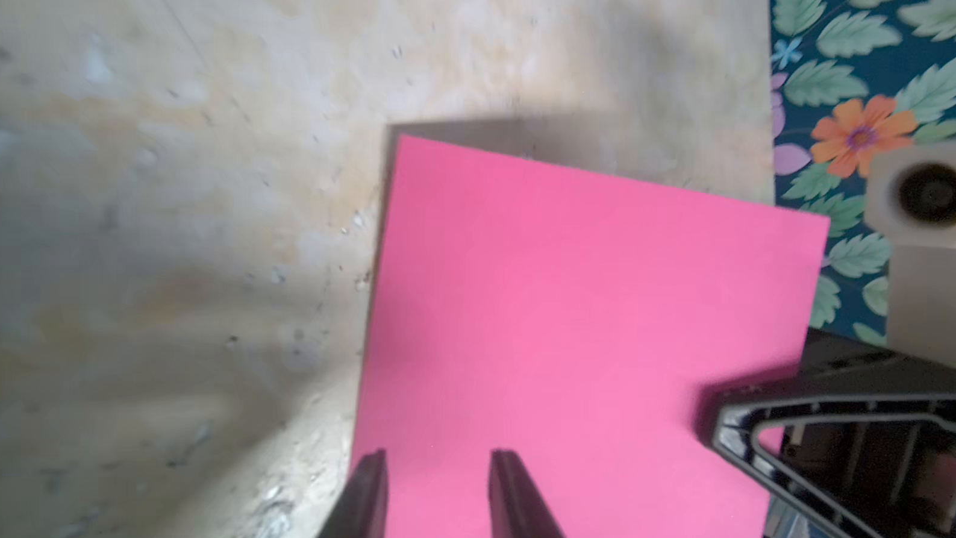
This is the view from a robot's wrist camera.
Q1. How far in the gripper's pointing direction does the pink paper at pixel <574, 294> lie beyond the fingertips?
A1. 1.7 in

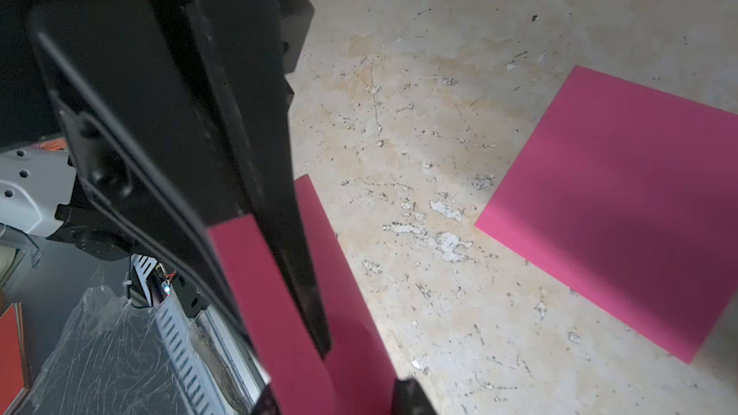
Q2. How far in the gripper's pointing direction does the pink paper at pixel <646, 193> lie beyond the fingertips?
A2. 6.6 in

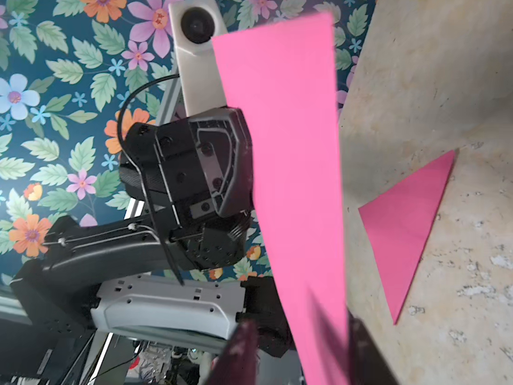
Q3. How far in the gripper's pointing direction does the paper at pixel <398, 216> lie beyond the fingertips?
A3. 11.1 in

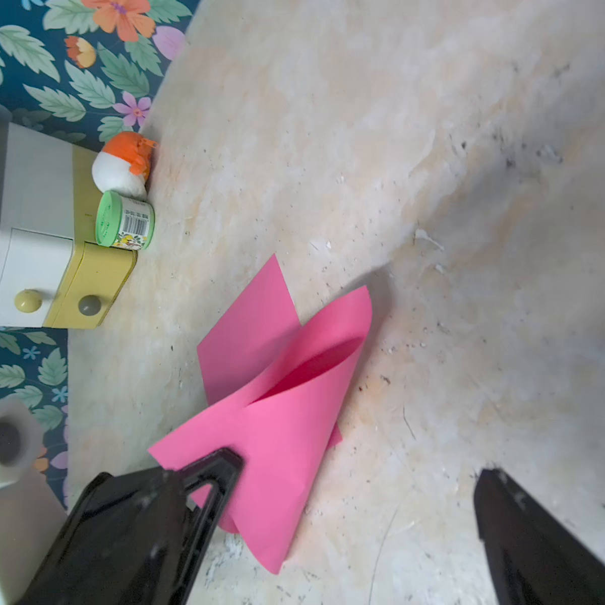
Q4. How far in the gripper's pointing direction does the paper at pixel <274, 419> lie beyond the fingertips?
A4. 2.5 in

